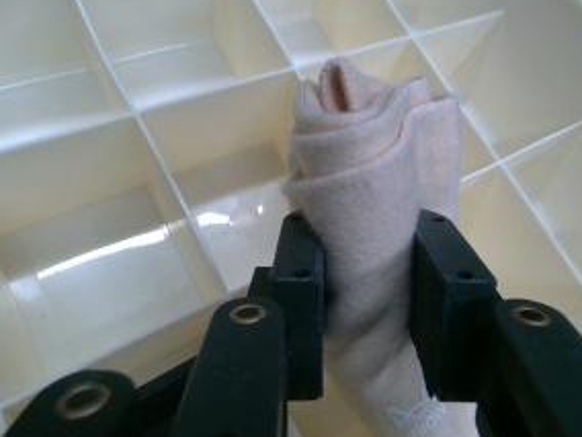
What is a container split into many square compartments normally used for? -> It is normally used for keeping small items sorted and separate.
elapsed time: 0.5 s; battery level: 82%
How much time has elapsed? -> The elapsed time is 0.5 s.
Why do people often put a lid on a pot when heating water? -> A lid keeps the heat in, so the water boils sooner.
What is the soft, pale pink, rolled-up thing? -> It looks like a folded sock.
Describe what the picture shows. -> A black gripper holds a rolled-up pale pink sock above a cream tray with dividers.
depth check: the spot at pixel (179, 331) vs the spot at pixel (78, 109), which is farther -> The spot at pixel (78, 109)
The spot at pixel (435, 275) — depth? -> 78 mm
